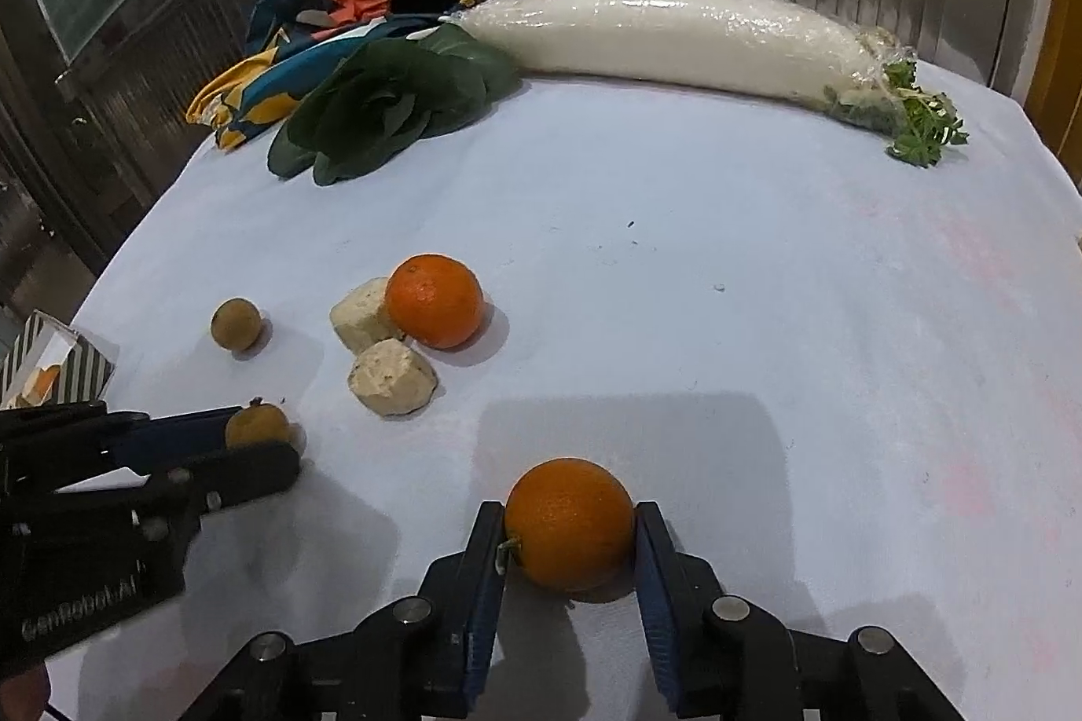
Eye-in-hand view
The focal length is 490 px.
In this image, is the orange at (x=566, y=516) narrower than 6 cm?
Yes.

